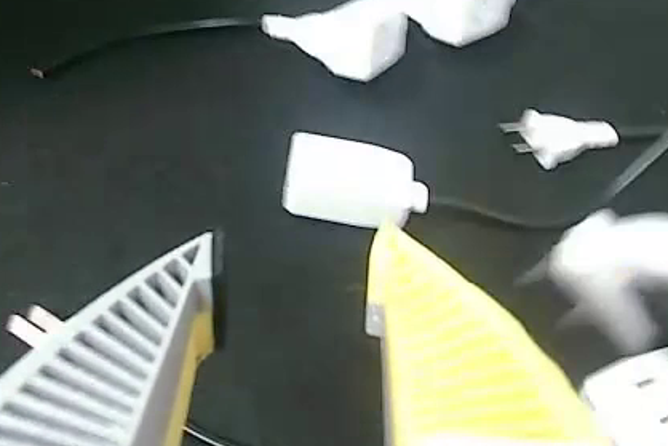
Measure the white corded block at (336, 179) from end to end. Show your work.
Physical size: about 5.9 cm
Edges: (287, 171), (427, 196)
Size in pixels = sqrt((427 - 287)^2 + (196 - 171)^2) = 142 px
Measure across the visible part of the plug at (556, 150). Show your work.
Physical size: about 2.4 cm
Edges: (553, 168), (562, 117)
Size in pixels = sqrt((562 - 553)^2 + (168 - 117)^2) = 52 px
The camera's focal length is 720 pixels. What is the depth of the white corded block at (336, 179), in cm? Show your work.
Depth = focal length * physical size / size in pixels = 720 * 5.9 / 142 = 29.9 cm
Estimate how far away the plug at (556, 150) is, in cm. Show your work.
Depth = focal length * physical size / size in pixels = 720 * 2.4 / 52 = 33.2 cm
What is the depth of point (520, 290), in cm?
28.0
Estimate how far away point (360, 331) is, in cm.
26.7
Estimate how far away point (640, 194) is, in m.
0.312
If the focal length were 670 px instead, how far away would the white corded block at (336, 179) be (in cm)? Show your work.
Depth = focal length * physical size / size in pixels = 670 * 5.9 / 142 = 27.8 cm
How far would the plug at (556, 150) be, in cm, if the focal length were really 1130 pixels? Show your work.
Depth = focal length * physical size / size in pixels = 1130 * 2.4 / 52 = 52.2 cm
